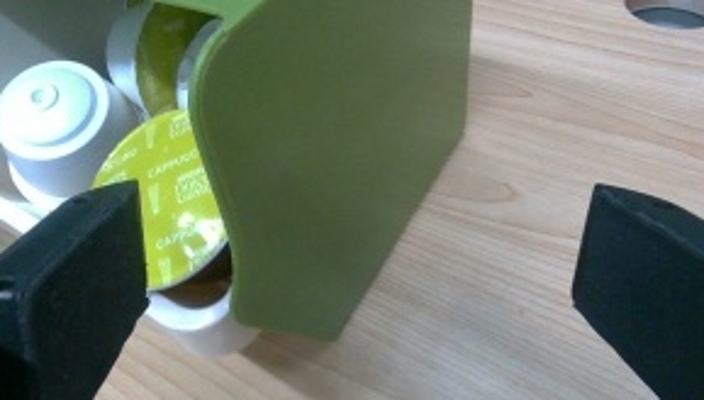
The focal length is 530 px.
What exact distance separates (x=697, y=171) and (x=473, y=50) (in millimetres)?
122

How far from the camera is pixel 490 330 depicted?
0.19 metres

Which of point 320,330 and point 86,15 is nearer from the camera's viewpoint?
point 320,330

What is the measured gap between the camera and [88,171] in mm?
165

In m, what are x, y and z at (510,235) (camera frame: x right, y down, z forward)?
(0.060, 0.013, 0.211)

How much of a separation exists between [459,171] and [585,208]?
5.1 cm

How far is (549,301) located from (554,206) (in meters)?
0.04

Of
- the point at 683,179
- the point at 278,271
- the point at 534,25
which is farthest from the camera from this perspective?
the point at 534,25

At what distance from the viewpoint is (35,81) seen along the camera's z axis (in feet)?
0.52

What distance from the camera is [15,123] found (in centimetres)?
15.4

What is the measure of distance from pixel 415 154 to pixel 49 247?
14.8 centimetres

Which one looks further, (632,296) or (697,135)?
(697,135)

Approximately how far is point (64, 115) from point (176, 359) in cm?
9.4

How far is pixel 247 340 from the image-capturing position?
0.467 ft

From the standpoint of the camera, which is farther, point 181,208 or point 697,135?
point 697,135

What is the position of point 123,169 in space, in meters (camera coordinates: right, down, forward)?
(-0.066, -0.009, 0.146)

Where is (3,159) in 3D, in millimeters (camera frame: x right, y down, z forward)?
(-130, -15, 186)

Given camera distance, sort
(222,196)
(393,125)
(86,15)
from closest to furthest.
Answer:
(222,196), (393,125), (86,15)

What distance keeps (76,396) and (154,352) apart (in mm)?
137

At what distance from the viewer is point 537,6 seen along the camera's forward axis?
31.0cm

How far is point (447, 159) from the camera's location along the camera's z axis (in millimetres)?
236

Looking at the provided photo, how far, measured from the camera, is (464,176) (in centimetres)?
23.3

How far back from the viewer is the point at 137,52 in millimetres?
163
